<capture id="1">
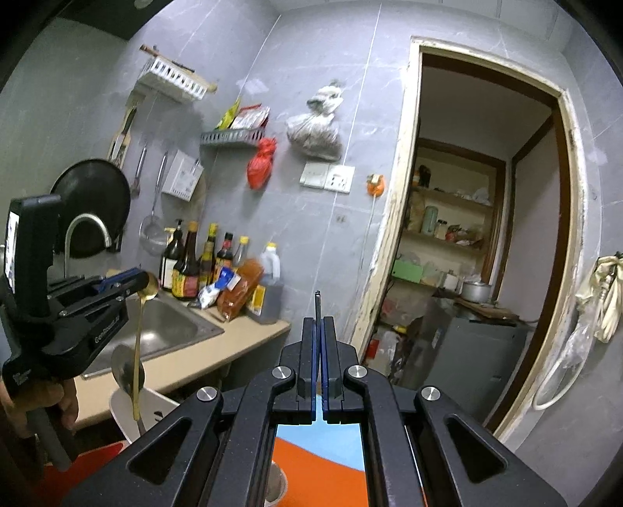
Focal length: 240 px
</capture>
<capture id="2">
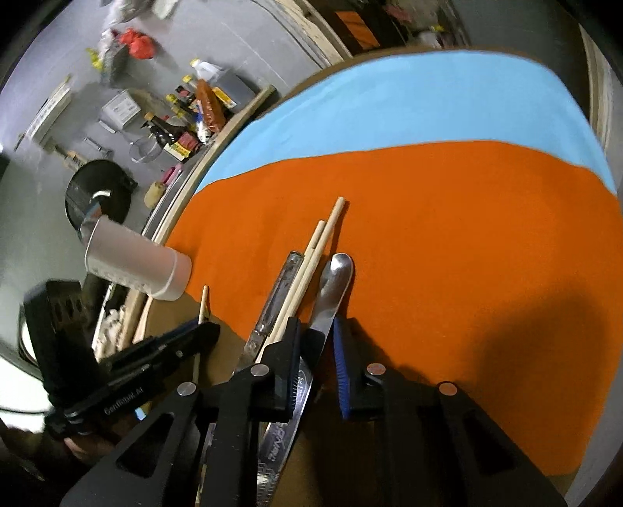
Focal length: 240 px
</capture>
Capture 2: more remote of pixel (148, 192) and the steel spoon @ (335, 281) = pixel (148, 192)
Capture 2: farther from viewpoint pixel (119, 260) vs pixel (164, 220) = pixel (164, 220)
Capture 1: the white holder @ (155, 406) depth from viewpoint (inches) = 7.2
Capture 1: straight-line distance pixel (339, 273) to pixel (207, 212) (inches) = 24.3
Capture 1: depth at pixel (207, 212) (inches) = 36.9
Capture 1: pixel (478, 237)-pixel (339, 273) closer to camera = pixel (339, 273)
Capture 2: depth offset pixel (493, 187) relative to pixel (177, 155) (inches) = -27.1
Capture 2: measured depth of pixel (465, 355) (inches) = 2.7
